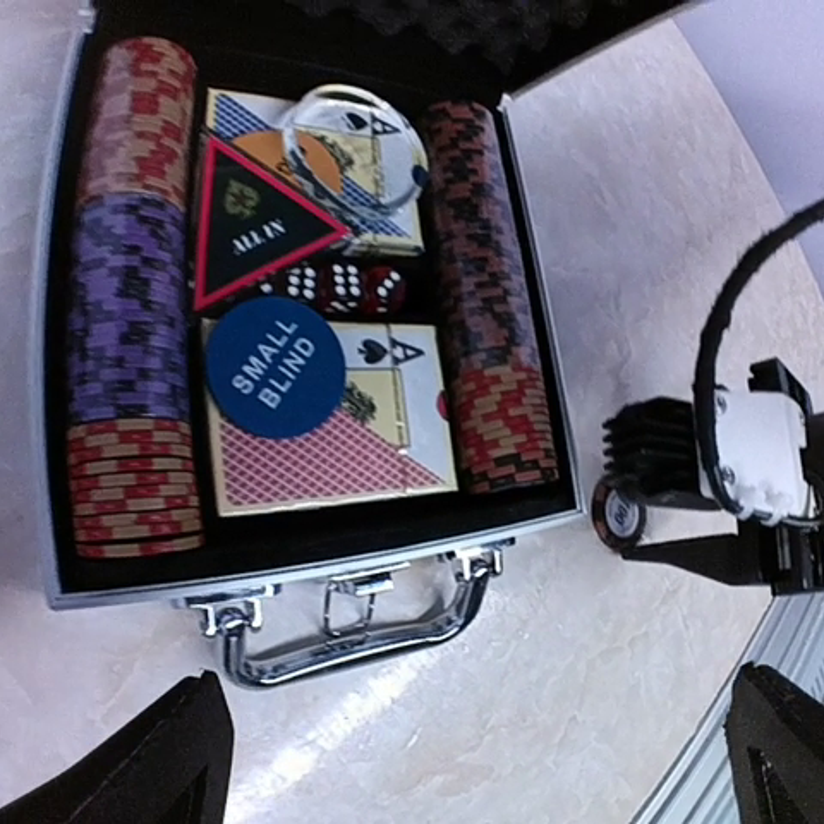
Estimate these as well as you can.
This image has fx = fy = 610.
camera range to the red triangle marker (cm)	19
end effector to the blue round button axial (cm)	12
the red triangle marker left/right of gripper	left
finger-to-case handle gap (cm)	10
